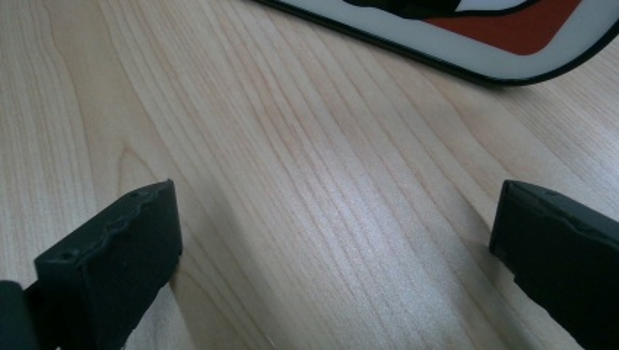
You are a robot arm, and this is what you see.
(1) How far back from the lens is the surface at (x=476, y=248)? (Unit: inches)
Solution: I'd say 3.7 inches.
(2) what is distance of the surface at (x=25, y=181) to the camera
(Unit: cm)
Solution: Looks like 10.5 centimetres.
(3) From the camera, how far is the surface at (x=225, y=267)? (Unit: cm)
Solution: 9.2 centimetres or so.
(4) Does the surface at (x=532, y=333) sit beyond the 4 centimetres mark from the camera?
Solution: yes
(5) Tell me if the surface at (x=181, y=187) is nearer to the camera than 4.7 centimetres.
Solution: no
